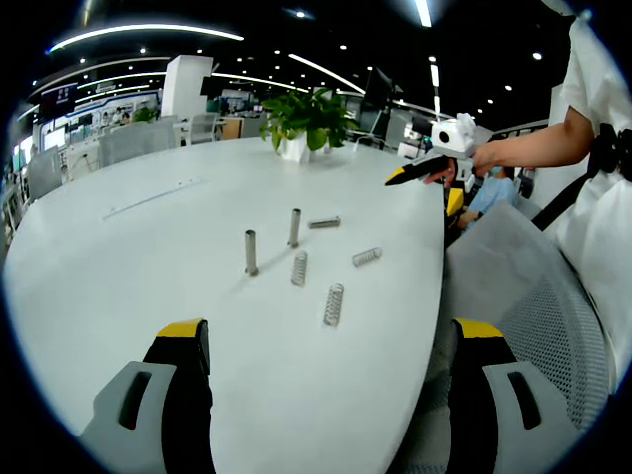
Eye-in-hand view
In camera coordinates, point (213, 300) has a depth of 20 cm.
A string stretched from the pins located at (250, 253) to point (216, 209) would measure 19 cm.
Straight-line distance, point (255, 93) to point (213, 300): 685 cm.
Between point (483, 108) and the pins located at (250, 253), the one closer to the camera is the pins located at (250, 253).
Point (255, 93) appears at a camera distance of 517 cm.
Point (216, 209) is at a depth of 37 cm.
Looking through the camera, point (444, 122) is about 28 cm away.
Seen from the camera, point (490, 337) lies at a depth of 6 cm.
